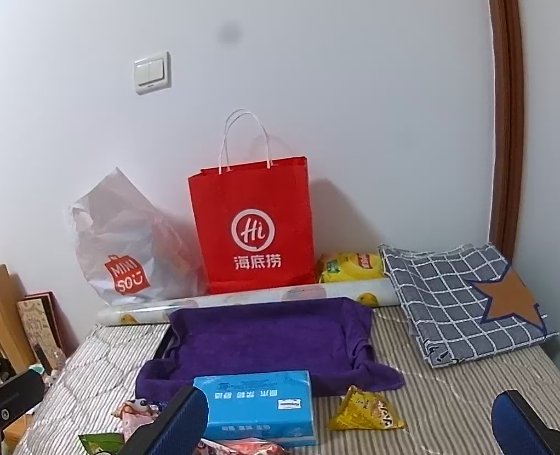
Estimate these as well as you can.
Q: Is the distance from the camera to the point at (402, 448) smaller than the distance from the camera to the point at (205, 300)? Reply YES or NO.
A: YES
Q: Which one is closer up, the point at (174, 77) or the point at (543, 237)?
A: point at (543, 237)
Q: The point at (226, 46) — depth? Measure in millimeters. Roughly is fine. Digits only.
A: 663
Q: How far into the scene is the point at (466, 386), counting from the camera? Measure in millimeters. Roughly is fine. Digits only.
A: 377
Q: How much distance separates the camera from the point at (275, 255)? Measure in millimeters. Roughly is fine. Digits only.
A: 654
